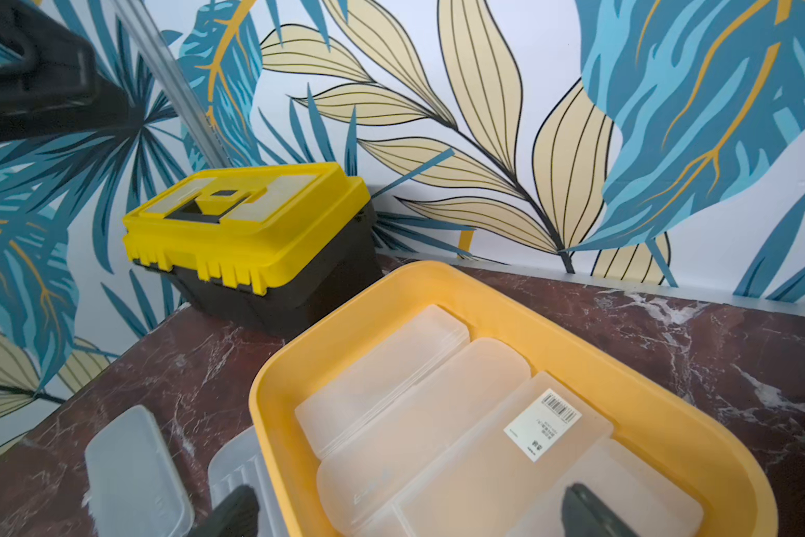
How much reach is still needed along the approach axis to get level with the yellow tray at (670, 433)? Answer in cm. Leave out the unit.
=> 11.4
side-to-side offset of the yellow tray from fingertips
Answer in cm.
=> 17.8 right
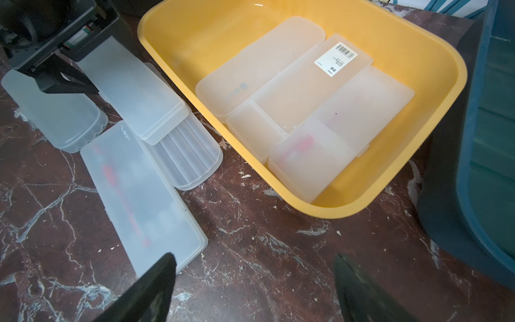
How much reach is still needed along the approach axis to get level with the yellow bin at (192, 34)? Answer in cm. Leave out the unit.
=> 30.0
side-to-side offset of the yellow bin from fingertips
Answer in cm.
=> 10.7 left
